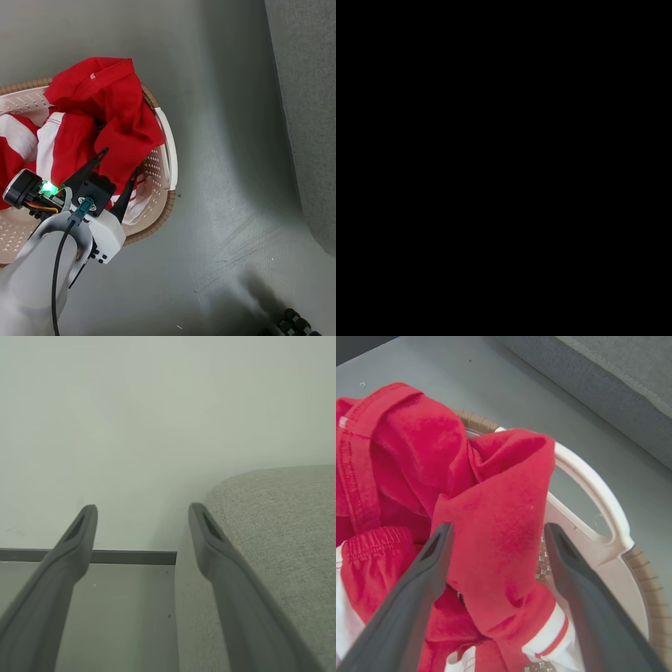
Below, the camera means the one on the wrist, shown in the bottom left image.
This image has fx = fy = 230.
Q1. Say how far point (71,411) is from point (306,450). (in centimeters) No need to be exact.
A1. around 37cm

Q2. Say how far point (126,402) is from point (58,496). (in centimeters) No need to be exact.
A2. around 23cm

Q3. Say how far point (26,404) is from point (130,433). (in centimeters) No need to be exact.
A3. around 16cm

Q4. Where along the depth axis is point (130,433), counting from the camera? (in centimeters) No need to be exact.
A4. around 36cm

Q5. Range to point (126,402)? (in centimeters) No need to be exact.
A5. around 33cm

